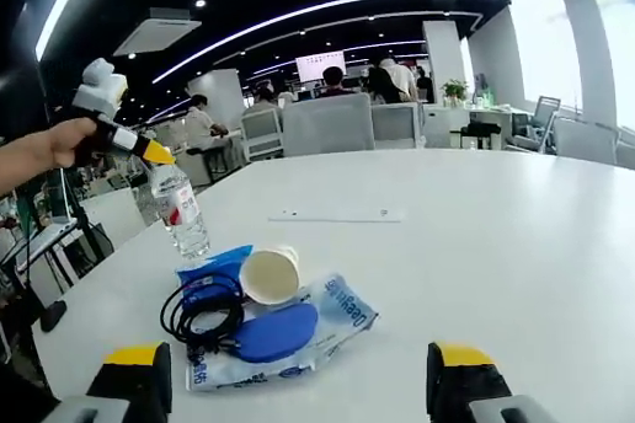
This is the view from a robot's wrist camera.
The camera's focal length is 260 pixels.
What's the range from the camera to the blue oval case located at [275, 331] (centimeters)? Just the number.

29.8

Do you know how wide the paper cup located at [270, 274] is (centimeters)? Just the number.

7.6

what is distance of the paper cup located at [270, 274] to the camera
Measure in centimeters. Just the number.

33.3

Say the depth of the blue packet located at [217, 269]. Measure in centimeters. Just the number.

39.7

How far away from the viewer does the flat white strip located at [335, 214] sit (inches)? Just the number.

22.7

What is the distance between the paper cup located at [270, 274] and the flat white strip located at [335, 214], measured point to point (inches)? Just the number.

11.4

